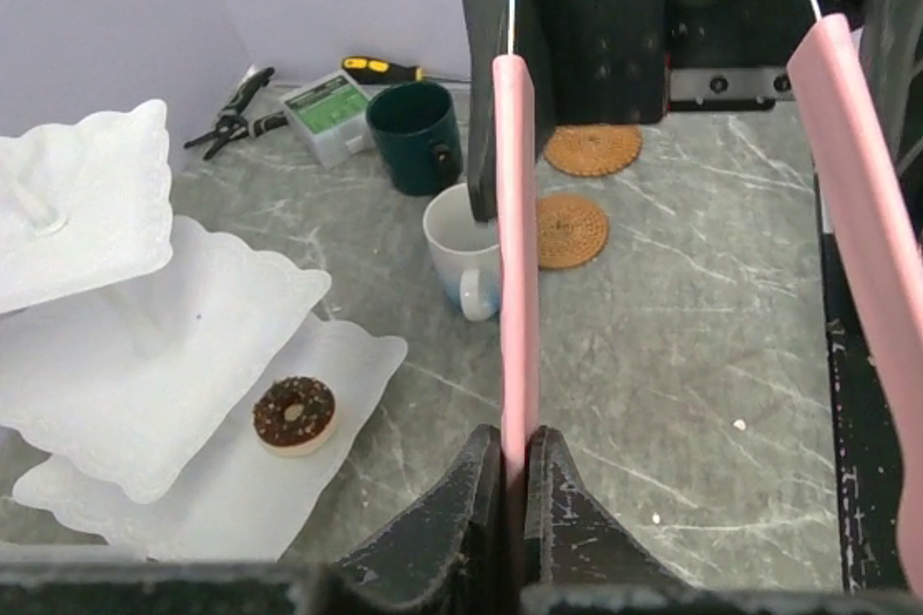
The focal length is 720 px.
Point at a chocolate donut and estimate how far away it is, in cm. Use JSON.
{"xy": [293, 414], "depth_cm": 58.9}
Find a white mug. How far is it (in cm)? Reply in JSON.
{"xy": [473, 265], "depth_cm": 59.5}
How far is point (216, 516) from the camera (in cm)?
56.2
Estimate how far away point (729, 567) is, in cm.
51.6
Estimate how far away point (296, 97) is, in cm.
81.5
